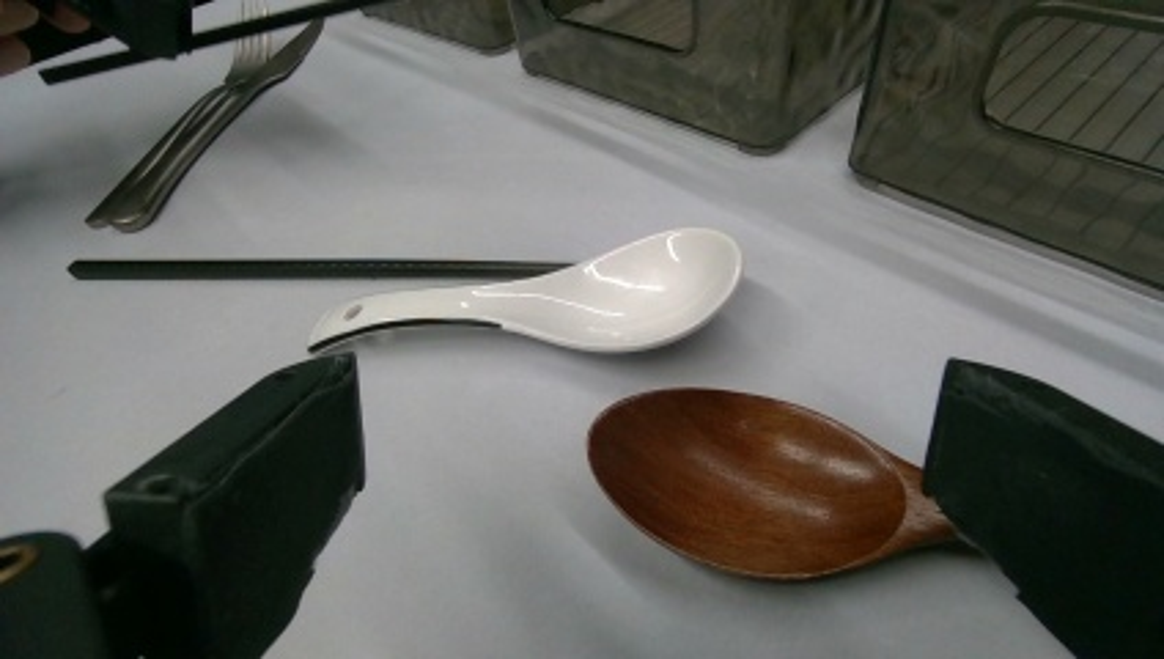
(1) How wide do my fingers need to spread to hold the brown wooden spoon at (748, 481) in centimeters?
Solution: 3.9 centimeters
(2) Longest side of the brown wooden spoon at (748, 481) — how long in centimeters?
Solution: 7.3 centimeters
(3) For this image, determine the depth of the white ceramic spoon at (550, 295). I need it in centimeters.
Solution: 17.3 centimeters
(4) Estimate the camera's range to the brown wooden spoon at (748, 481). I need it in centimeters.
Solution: 12.6 centimeters
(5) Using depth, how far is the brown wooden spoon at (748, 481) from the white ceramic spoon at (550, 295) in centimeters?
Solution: 7.7 centimeters
